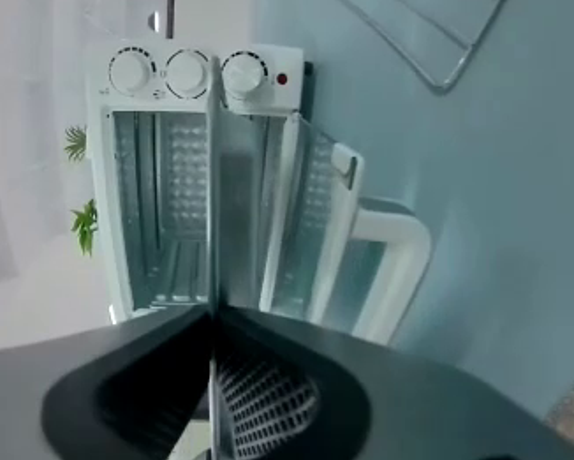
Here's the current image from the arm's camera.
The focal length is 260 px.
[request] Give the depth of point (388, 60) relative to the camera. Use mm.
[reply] I'd say 176 mm.
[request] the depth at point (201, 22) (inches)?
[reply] 22.9 in from the camera.
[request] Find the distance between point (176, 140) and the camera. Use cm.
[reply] 48.8 cm.
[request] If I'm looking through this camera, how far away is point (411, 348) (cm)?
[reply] Point (411, 348) sits about 17.1 cm away.
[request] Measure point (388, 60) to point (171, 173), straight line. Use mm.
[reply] Around 474 mm, point to point.
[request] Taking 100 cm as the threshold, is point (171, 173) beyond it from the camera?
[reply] no
